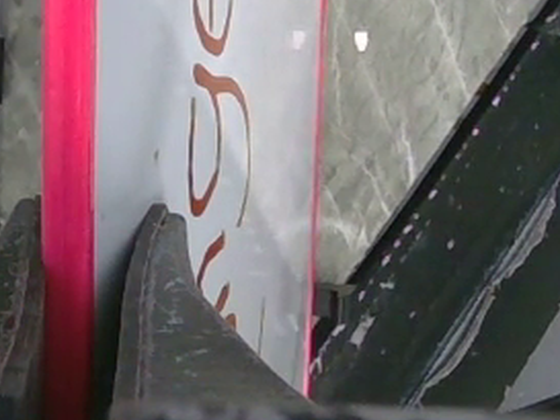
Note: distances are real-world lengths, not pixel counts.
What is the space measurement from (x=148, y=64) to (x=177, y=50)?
1.8cm

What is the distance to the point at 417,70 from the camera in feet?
1.48

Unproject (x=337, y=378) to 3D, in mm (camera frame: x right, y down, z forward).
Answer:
(26, 82, 454)

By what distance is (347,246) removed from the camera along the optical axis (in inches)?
17.57

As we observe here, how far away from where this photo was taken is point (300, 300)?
32.9 cm

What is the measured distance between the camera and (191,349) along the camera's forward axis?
0.301 ft

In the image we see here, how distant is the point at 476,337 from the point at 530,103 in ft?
0.42

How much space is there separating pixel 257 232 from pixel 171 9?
4.40 inches

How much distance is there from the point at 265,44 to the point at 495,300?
0.971 feet

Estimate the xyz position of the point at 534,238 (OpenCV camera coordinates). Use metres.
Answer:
(0.134, 0.014, 0.507)

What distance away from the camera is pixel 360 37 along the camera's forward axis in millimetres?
430

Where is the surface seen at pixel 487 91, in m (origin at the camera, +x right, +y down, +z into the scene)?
(0.106, -0.063, 0.481)

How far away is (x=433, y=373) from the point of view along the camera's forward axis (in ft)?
1.59

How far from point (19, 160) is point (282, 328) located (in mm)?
131

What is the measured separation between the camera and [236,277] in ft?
0.73

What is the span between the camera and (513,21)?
1.578ft

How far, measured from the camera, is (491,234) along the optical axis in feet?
1.61
